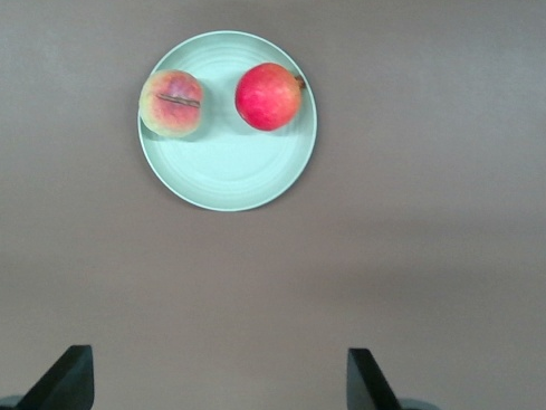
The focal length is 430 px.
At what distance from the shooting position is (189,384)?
637 millimetres

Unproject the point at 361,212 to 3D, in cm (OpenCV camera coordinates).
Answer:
(12.1, 1.1, 60.5)

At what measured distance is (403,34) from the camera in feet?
1.851

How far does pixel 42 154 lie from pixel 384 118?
0.461m

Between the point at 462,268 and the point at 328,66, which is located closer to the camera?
the point at 328,66

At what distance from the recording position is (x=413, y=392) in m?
0.660

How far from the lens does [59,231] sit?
584 millimetres

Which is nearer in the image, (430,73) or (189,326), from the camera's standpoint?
(430,73)

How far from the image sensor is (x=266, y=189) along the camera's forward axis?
1.901ft

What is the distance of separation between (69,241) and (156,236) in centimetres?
12.2

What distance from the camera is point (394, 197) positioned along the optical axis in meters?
0.603

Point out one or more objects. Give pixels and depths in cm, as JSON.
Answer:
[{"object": "mint plate", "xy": [227, 172], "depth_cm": 58.0}]

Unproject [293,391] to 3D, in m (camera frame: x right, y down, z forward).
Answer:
(0.030, 0.279, 0.649)

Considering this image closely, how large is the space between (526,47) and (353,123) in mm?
247

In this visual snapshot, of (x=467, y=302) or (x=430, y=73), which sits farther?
(x=467, y=302)

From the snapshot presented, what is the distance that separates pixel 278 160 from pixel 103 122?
0.239 metres

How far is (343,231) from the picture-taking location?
1.995ft

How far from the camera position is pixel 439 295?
24.95 inches
